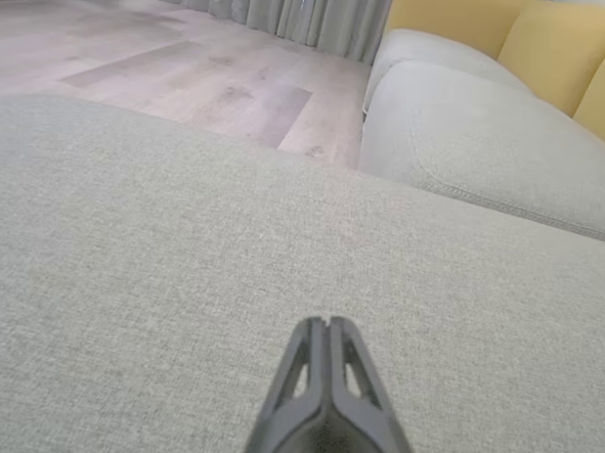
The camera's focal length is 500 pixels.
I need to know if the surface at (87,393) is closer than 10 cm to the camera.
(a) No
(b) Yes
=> a
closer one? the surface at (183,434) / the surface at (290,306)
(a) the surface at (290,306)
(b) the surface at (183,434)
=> b
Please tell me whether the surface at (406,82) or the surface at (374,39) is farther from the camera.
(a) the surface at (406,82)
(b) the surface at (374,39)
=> b
